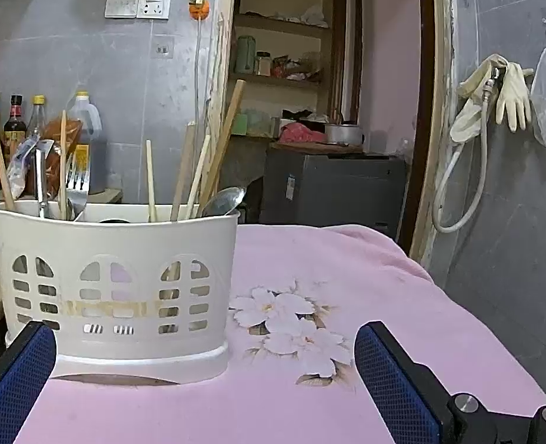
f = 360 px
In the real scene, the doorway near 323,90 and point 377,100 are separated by 51 cm, point to point.
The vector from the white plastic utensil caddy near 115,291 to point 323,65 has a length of 229 cm.
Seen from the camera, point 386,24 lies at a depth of 164 cm.
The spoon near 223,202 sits 26 cm from the camera.
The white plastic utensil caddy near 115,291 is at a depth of 22 cm.
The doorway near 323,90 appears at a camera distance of 223 cm.
